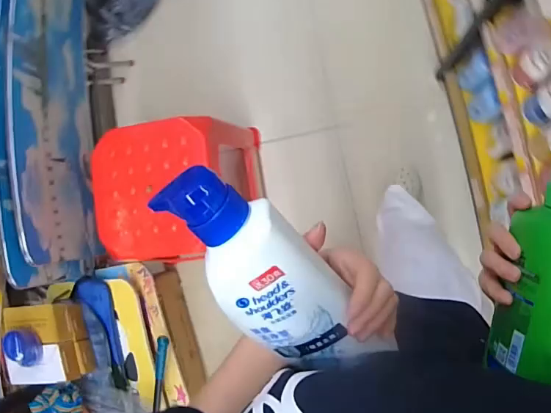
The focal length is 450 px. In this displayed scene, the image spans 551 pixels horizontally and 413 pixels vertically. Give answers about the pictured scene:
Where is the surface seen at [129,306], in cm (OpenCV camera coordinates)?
(-37.1, 25.0, 106.8)

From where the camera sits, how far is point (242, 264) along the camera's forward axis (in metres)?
0.27

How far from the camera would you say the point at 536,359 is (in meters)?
0.27

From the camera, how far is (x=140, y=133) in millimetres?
947

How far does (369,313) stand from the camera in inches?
11.92

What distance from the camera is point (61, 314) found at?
927 mm

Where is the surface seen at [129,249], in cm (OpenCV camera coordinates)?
(-31.7, 9.5, 93.1)

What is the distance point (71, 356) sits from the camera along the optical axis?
0.92m

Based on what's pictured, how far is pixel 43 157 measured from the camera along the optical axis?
871mm

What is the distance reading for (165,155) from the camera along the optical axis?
93.2 cm

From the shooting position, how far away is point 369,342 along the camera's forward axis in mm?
320

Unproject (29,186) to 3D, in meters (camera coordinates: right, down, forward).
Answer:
(-0.499, -0.028, 0.804)
